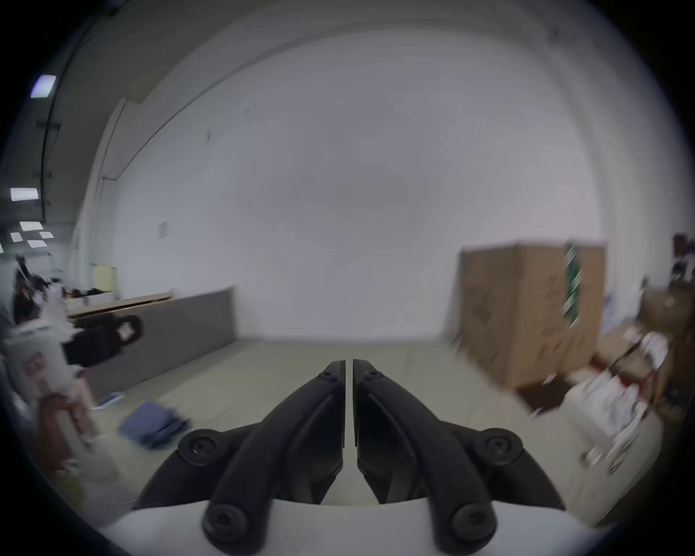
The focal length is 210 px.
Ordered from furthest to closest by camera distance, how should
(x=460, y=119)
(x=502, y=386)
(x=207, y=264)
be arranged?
(x=207, y=264)
(x=460, y=119)
(x=502, y=386)

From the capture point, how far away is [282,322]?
1.329 meters

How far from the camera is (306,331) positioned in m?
1.296

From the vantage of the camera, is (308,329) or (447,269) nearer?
(447,269)

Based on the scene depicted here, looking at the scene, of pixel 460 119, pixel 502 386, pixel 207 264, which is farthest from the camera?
pixel 207 264

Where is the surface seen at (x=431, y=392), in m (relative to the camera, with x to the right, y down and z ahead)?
(0.309, 0.419, 0.639)

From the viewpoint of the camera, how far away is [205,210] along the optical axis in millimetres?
1435

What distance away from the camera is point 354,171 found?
116.3 cm

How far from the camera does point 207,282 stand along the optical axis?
1.463m

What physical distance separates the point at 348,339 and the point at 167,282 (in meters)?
1.936

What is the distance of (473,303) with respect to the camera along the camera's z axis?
2.934ft

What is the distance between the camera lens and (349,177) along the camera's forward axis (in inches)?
46.15

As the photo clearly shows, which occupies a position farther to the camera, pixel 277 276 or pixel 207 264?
pixel 207 264

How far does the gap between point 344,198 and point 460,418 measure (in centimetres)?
121.8

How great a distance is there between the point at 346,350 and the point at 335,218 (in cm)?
78.1

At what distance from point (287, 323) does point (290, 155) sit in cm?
116.5

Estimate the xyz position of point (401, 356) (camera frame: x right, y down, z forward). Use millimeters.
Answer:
(282, 402, 991)

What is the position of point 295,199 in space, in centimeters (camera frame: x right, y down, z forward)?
(-33.9, -51.2, 125.7)

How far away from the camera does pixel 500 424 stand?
1.261 ft

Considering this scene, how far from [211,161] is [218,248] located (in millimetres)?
843

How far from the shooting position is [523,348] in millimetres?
490

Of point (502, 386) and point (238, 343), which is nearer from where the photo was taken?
point (502, 386)

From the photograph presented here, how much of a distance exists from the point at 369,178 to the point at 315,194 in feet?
1.159
